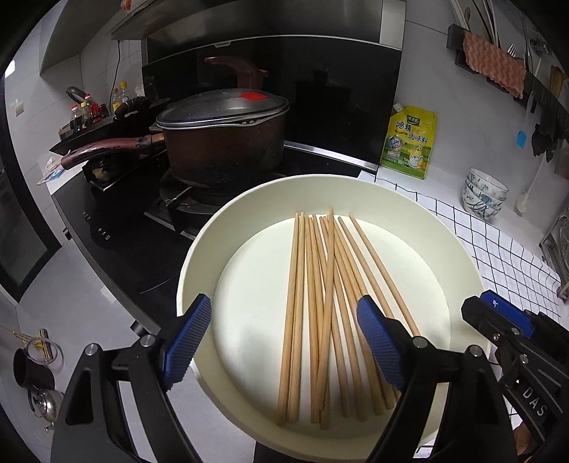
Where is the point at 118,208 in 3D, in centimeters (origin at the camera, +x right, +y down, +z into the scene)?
(-33.3, -6.1, 34.1)

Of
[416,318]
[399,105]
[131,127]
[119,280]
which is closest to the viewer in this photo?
[416,318]

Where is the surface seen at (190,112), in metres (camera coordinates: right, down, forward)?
(-0.111, -0.149, 0.209)

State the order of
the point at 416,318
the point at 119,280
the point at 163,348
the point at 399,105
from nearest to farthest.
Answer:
the point at 163,348 → the point at 416,318 → the point at 119,280 → the point at 399,105

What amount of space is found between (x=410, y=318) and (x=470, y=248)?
25.4cm

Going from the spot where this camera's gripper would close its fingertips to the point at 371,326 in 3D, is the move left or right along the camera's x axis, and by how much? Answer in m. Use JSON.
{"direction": "right", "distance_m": 0.042}

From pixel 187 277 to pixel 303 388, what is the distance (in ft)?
0.42

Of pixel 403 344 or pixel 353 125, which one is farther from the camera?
pixel 353 125

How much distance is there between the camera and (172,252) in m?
0.27

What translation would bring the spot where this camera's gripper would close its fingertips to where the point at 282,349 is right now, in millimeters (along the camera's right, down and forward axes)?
(-1, 58, 36)

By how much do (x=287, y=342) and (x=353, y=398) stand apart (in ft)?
0.25

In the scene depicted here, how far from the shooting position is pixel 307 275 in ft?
0.73

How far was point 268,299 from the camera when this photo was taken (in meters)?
0.20

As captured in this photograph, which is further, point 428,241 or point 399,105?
point 399,105

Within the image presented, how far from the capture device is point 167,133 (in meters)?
0.22

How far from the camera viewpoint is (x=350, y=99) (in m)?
0.39

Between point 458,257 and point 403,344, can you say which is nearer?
point 403,344

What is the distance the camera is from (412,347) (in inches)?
2.61

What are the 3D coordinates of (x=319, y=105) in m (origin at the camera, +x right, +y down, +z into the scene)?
(0.081, -0.307, 0.432)

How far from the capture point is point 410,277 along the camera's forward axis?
0.745 feet

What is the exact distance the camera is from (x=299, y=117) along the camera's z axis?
474 millimetres

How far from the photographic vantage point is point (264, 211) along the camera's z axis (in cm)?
25.6

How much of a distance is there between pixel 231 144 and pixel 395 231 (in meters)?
0.24

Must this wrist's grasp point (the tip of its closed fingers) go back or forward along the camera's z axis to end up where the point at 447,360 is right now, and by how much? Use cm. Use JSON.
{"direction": "back", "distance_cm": 7.4}

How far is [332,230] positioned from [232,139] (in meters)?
0.16

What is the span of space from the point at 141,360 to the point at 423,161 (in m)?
0.60

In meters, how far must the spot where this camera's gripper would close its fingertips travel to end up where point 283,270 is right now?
0.10
